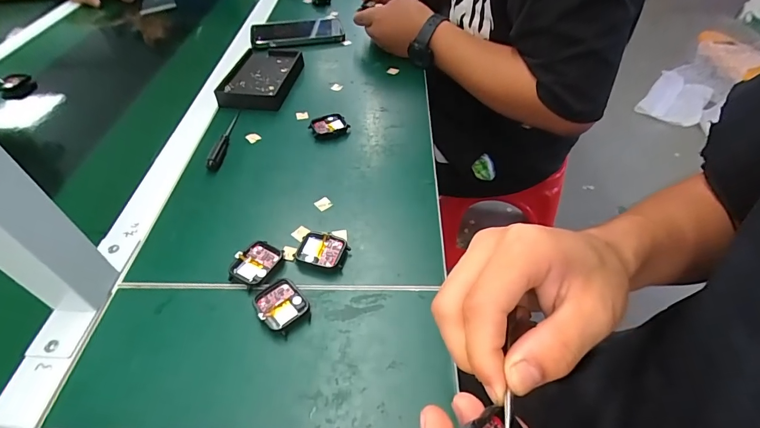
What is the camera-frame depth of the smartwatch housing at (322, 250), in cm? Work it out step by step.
Opposite edges: (297, 250), (350, 250)
Physical size across the view ~ 5.0 cm
Size in the image = 350 - 297 = 53 px
Focal length ~ 390 px
Depth = focal length * physical size / size in the image = 390 * 5.0 / 53 = 36.8 cm
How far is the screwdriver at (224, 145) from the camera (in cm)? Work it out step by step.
Opposite edges: (237, 110), (210, 171)
Physical size across the view ~ 8.5 cm
Size in the image = sqrt((237 - 210)**2 + (171 - 110)**2) = 67 px
Depth = focal length * physical size / size in the image = 390 * 8.5 / 67 = 49.5 cm
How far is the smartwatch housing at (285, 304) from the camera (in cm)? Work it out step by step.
Opposite edges: (258, 319), (299, 290)
Physical size across the view ~ 4.2 cm
Size in the image = sqrt((299 - 258)**2 + (319 - 290)**2) = 50 px
Depth = focal length * physical size / size in the image = 390 * 4.2 / 50 = 32.8 cm
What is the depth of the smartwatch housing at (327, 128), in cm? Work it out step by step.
Opposite edges: (312, 135), (350, 125)
Physical size across the view ~ 5.0 cm
Size in the image = sqrt((350 - 312)**2 + (135 - 125)**2) = 39 px
Depth = focal length * physical size / size in the image = 390 * 5.0 / 39 = 50.0 cm
